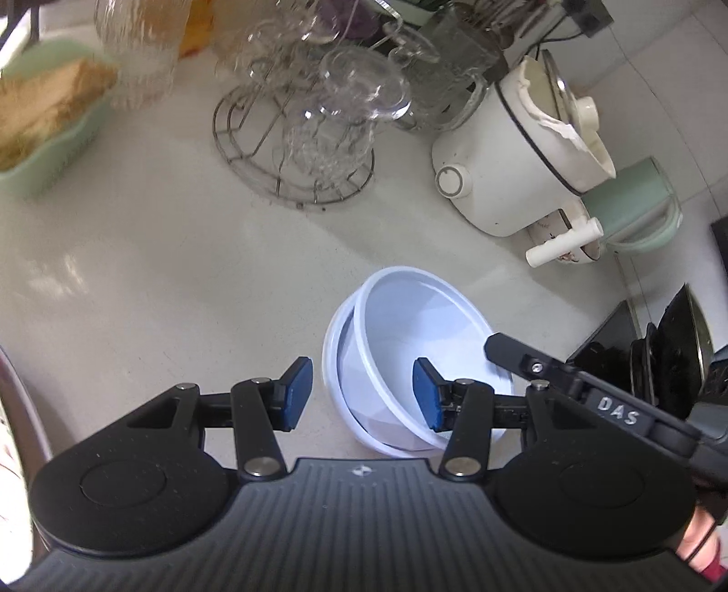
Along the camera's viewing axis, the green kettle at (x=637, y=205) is forty-seven centimetres out.
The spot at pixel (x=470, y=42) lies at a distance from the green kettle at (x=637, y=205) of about forty-five centimetres.
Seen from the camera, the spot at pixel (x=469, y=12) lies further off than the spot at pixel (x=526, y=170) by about five centimetres.
